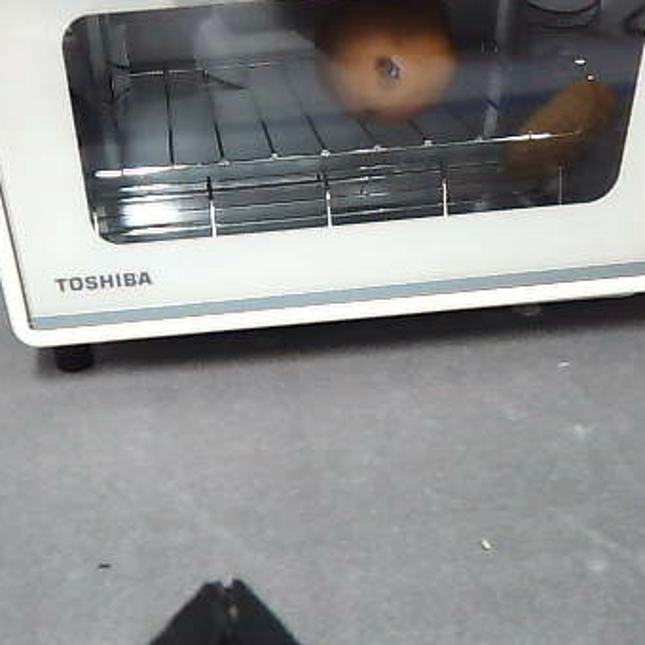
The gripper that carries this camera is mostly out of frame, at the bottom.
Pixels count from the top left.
### Which way is the cream-white oven at 408,88 from the gripper, left or right?
right

### how far forward along the gripper's pointing direction is the cream-white oven at 408,88 relative to the finger tips
In millimeters, please. No need to be exact.
259 mm

### Up or down, in the image from the gripper's camera, to point the fingers at the cream-white oven at 408,88?
up

